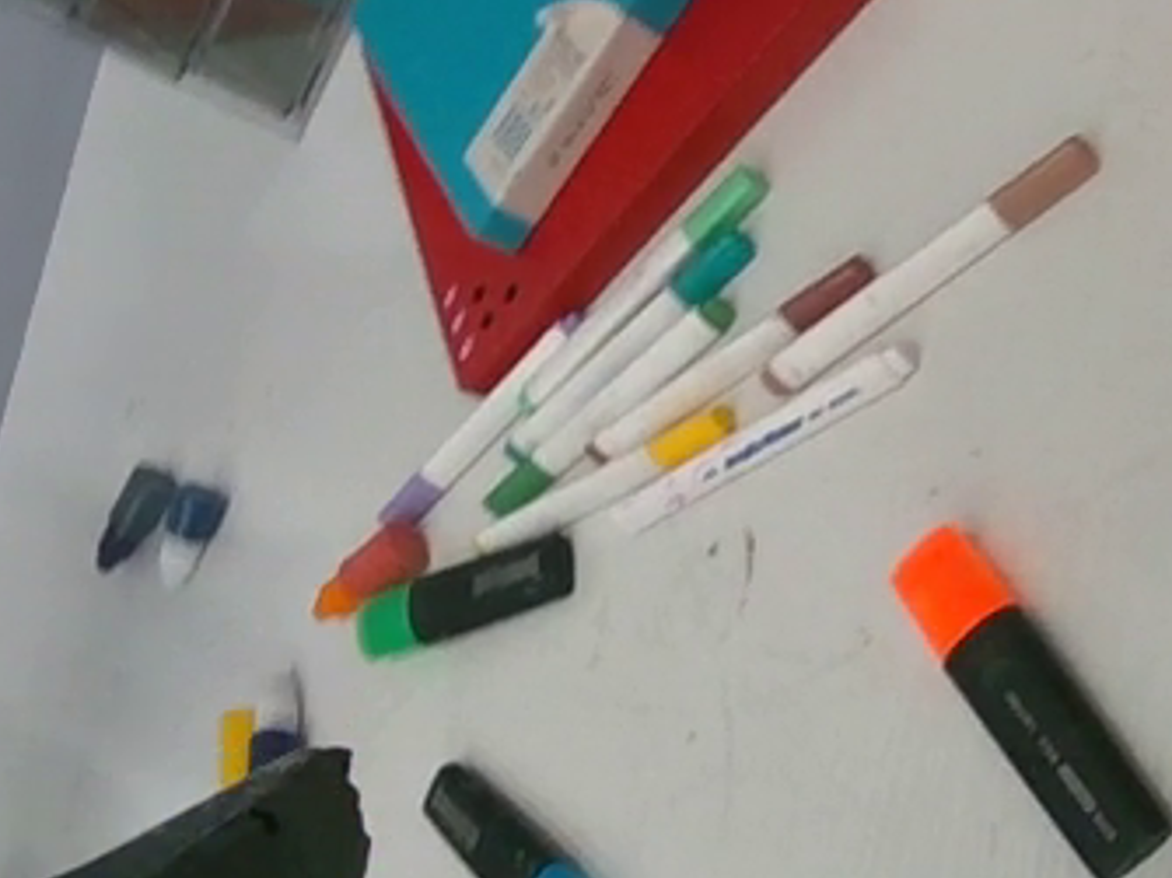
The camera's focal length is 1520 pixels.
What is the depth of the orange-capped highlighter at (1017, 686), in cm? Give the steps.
True size ≈ 10.5 cm
Endpoints: (917, 547), (1142, 859)
Apparent size = sqrt((1142 - 917)^2 + (859 - 547)^2) = 385 px
Distance = focal length * true size / apparent size = 1520 * 10.5 / 385 = 41.5 cm
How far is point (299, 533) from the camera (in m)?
0.650
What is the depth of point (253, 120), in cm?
70.7
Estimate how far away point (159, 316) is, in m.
0.776
